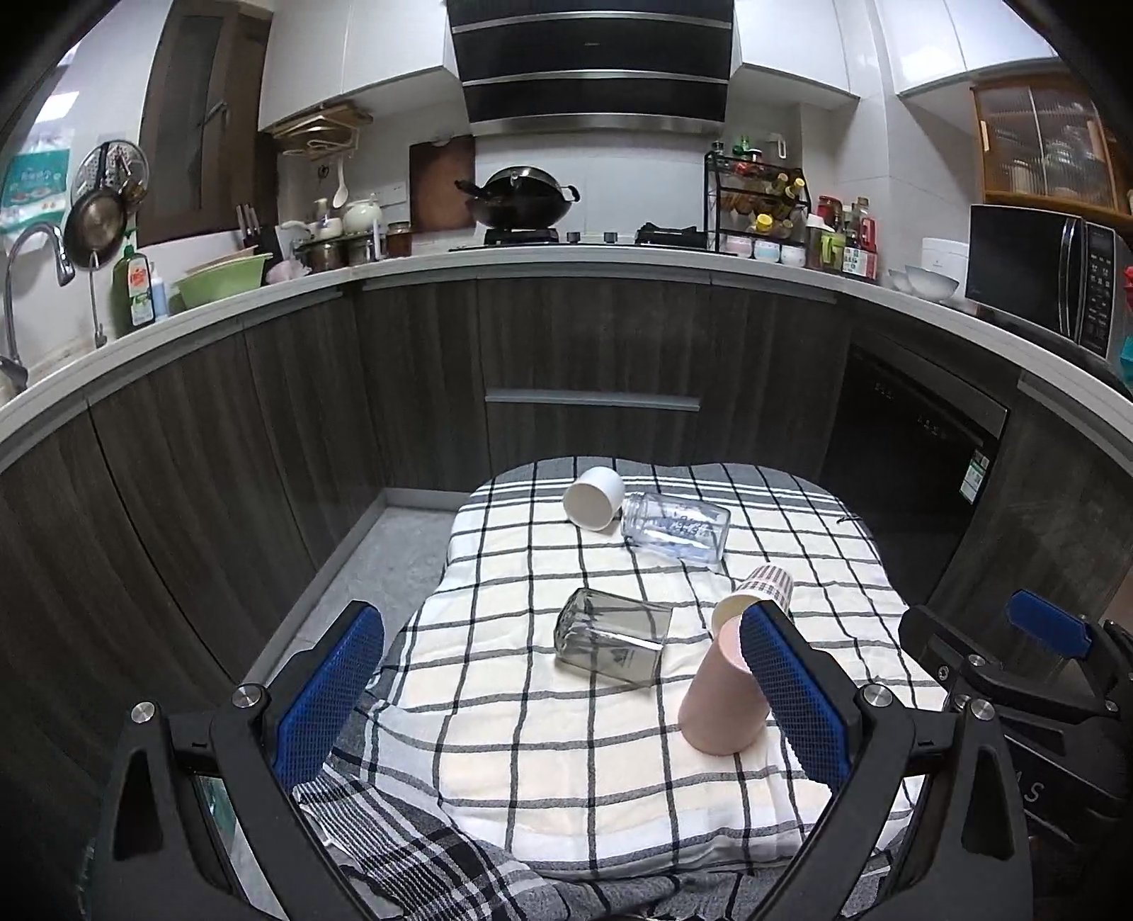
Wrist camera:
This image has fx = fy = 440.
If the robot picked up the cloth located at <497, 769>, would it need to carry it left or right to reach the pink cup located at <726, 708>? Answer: right
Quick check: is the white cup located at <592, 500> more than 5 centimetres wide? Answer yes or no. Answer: Yes
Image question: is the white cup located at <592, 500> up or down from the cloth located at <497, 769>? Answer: up
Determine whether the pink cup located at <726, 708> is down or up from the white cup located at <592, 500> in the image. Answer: down
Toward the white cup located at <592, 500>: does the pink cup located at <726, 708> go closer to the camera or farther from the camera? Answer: farther
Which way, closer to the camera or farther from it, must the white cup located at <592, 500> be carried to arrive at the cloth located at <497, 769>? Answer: closer
